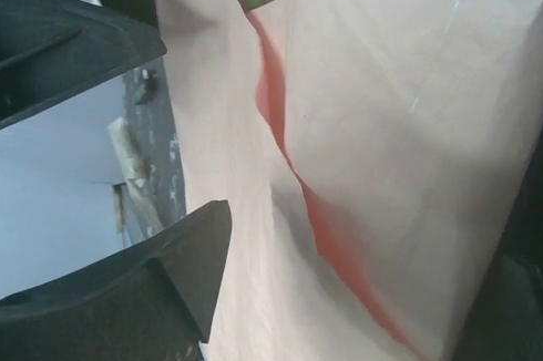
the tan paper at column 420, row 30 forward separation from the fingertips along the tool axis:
0.6 cm
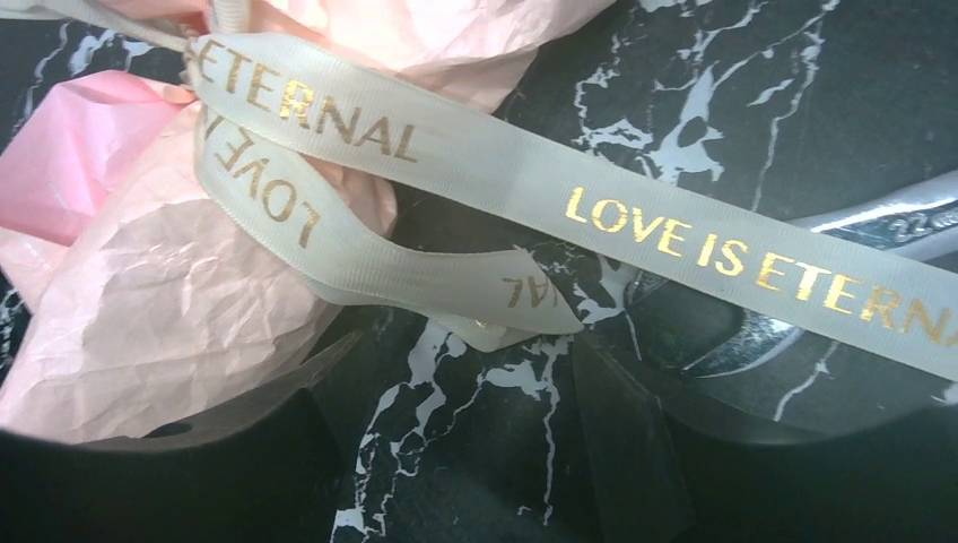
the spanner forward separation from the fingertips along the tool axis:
0.8 cm
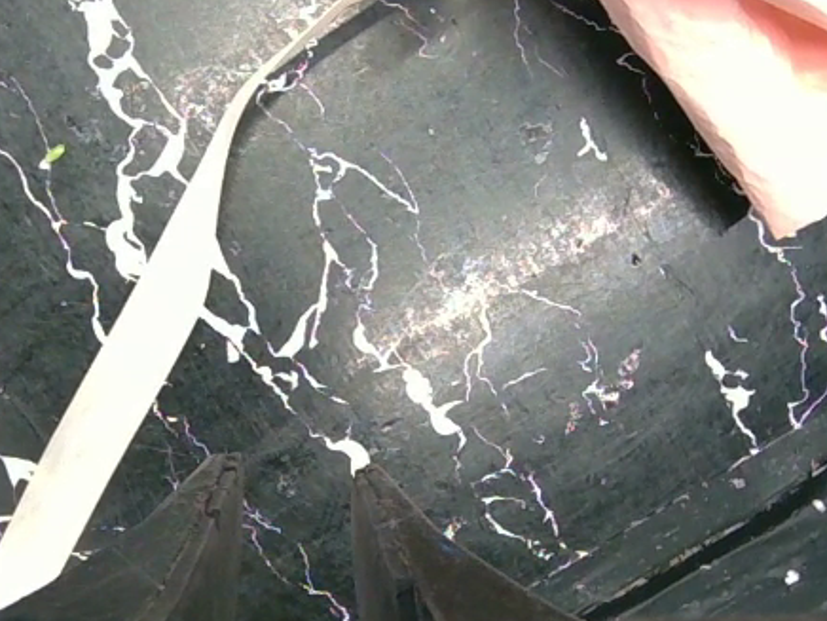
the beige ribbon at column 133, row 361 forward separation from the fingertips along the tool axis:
10.4 cm
